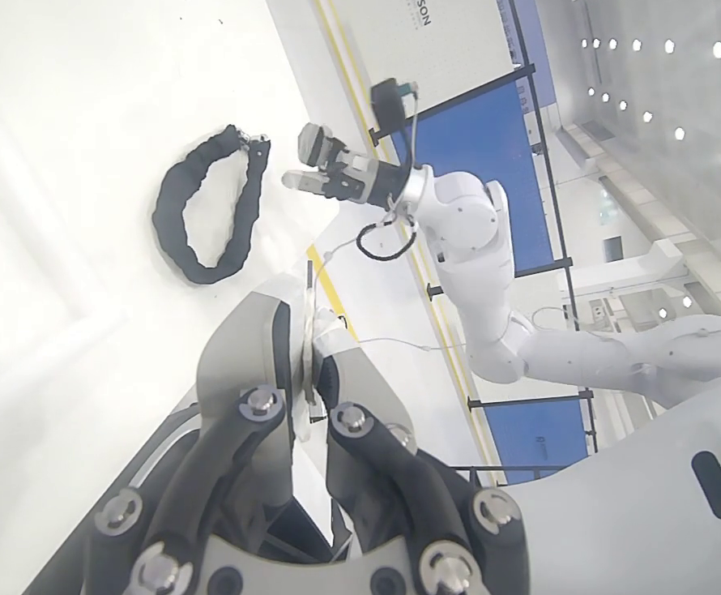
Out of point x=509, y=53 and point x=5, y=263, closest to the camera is point x=5, y=263.
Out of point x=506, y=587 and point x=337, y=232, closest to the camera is point x=506, y=587.
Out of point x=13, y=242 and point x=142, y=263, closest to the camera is point x=13, y=242.
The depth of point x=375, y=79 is 2829 mm.
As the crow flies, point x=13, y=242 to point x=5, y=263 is 17 mm.
